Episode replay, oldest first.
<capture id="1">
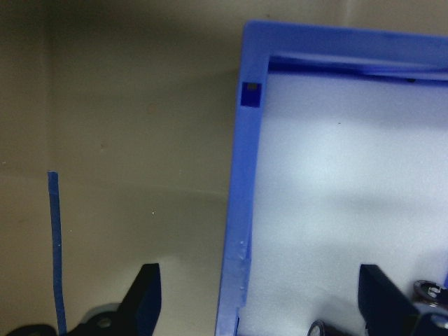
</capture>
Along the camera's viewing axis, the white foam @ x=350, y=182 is 26.2 centimeters out.
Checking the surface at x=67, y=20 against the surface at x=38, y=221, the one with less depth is the surface at x=67, y=20.
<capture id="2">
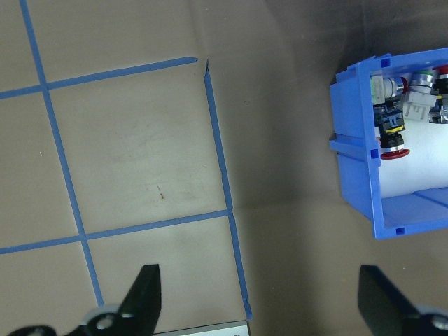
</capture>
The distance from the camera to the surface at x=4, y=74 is 47.8 centimeters.
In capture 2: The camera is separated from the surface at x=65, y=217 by 51.5 centimeters.
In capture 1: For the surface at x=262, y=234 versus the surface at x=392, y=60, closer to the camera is the surface at x=392, y=60.
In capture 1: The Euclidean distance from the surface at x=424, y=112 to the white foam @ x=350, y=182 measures 7.5 centimeters.
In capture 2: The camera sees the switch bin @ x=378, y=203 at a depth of 37.1 centimeters.
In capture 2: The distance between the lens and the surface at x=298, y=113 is 49.0 centimeters.
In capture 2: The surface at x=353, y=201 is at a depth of 46.7 centimeters.
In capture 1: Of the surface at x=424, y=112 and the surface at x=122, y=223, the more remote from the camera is the surface at x=122, y=223.
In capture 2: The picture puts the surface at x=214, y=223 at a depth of 51.7 centimeters.
